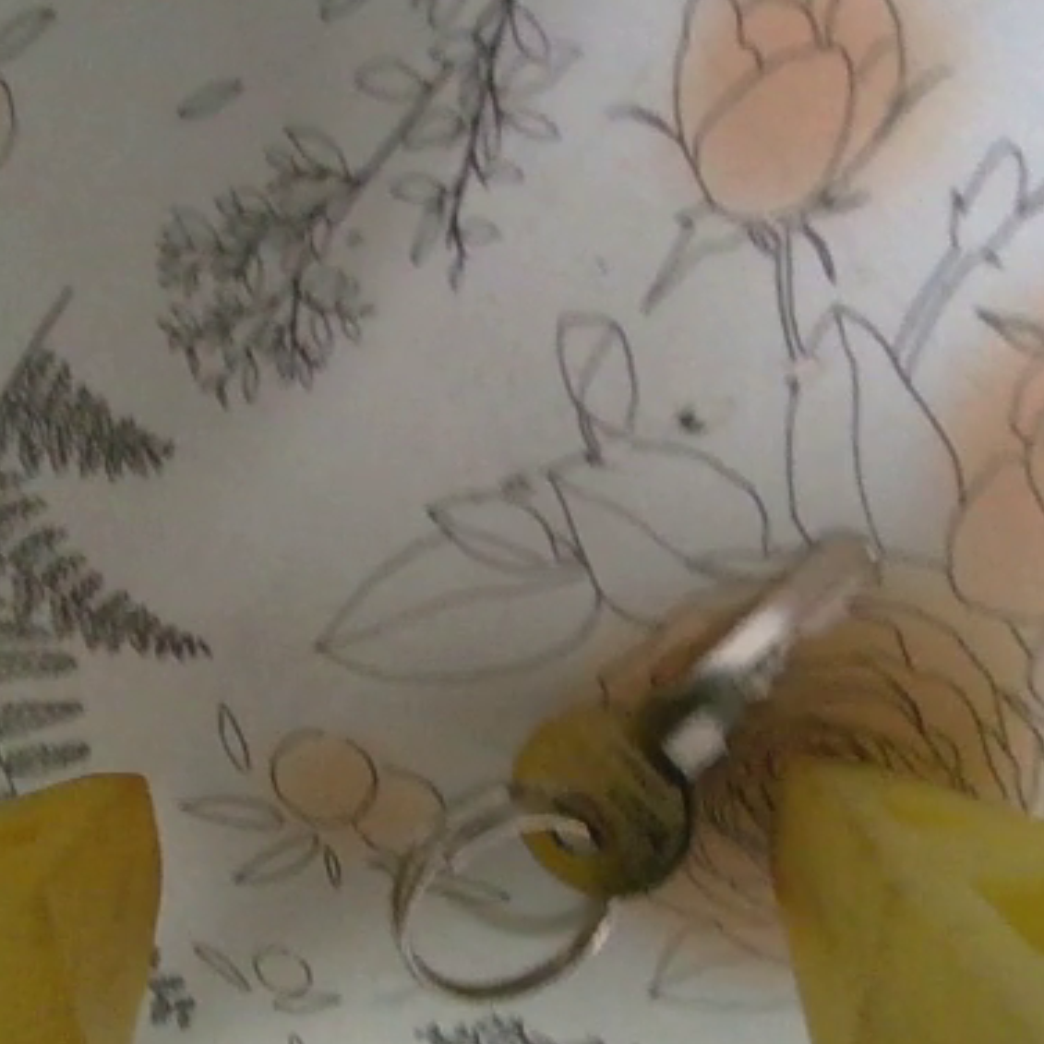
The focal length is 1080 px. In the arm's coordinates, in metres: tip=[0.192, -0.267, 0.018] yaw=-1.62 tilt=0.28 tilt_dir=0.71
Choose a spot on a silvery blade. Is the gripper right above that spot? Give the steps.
Silvery blade: at (754, 646)
Going straight down, the gripper lands at: (476, 784)
Offset right in the picture: about 0.023 m
Offset up in the picture: about 0.016 m
Picture right, in the arm's axes = (cos(yaw), sin(yaw)) = (cos(-1.62), sin(-1.62)) = (-0.049, -0.999)
Picture up, in the arm's axes = (-sin(yaw), cos(yaw)) = (0.999, -0.049)
Move = offset right * picture right + offset up * picture up = 0.023 * (-0.049, -0.999) + 0.016 * (0.999, -0.049) = (0.015, -0.024) m
New position = tip + move = (0.192, -0.267) + (0.015, -0.024) = (0.207, -0.291) m
Length of the move = sqrt(0.015^2 + (-0.024)^2) = 0.028 m
Lined up (within 0.02 m)? 0.028 >= 0.02, so no
